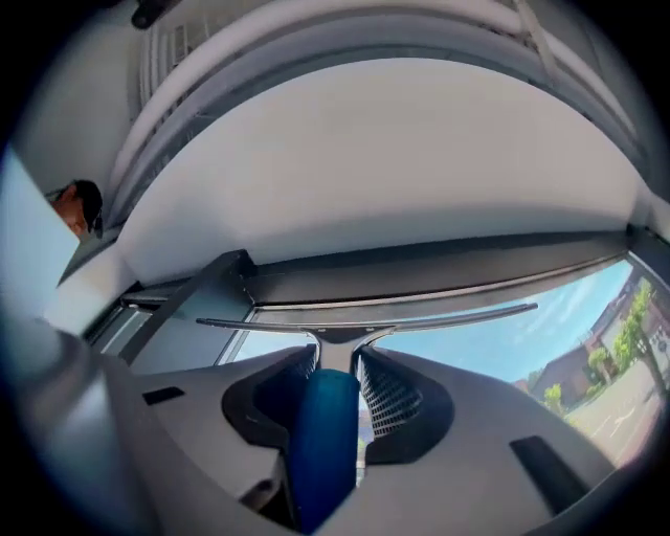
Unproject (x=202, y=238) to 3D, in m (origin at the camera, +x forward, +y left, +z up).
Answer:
(0.254, 0.278, 0.067)

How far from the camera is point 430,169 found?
16.5 centimetres

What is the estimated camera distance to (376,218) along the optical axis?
213 mm

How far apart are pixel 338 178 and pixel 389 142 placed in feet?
0.254

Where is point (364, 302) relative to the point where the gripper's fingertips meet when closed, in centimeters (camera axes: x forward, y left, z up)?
(14.0, -4.6, 0.4)

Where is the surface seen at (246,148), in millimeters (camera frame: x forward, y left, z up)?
(163, 128, 168)

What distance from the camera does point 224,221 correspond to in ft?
0.759

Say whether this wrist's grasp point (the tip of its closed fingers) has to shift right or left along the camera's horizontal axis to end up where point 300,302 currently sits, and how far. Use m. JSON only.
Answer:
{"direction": "left", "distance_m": 0.063}

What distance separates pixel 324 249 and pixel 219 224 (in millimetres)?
197

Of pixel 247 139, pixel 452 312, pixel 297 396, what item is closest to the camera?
pixel 297 396

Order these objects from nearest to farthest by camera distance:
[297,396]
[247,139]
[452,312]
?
[297,396] < [247,139] < [452,312]

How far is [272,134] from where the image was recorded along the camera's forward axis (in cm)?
15.4

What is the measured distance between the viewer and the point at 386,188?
18.8 cm

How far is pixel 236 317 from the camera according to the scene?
240 millimetres

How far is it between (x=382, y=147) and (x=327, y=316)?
258 millimetres

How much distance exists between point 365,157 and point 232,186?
0.647ft

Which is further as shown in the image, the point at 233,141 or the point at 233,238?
the point at 233,238

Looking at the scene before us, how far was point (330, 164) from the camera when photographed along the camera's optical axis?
0.578 feet

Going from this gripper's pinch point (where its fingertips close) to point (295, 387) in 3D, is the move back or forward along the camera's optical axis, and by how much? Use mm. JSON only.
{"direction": "back", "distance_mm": 28}

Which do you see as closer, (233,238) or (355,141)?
(355,141)

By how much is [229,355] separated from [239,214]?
233 millimetres

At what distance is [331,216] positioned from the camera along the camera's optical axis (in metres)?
0.217

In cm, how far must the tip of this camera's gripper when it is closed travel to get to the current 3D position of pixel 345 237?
16.6

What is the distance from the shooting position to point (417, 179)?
6.90 inches

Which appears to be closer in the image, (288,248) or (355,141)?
(355,141)

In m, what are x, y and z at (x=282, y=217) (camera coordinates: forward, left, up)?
(0.223, 0.088, 0.082)

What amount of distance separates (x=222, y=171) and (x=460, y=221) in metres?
0.366
